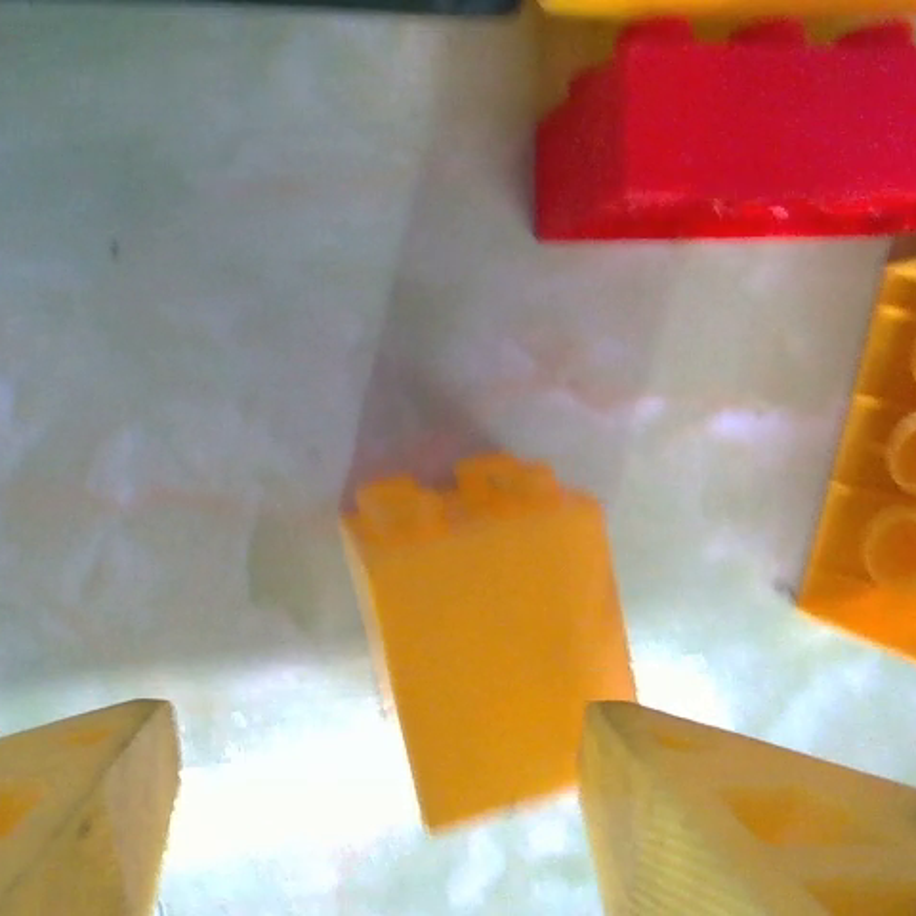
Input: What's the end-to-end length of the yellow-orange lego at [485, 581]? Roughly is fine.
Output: Somewhere around 5 cm.
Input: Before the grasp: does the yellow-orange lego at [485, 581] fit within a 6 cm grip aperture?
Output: Yep.
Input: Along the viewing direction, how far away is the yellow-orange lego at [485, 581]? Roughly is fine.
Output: About 10 cm from the camera.
